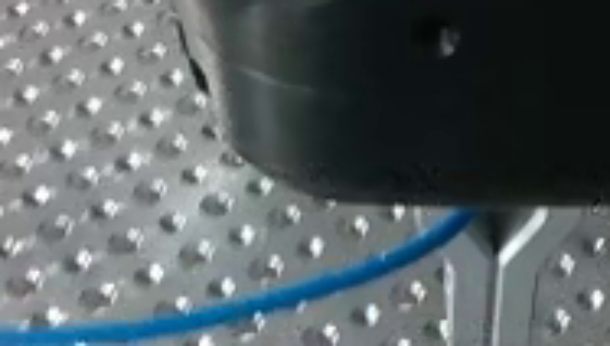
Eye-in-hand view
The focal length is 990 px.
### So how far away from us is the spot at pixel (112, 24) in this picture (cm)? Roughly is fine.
35 cm

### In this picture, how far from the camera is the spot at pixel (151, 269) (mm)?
275 mm

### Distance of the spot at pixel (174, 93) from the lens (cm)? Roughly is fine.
32 cm

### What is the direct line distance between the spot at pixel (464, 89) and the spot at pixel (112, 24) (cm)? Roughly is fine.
28 cm

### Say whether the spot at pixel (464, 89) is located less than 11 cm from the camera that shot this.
yep

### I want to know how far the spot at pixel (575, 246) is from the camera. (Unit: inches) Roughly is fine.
11 in

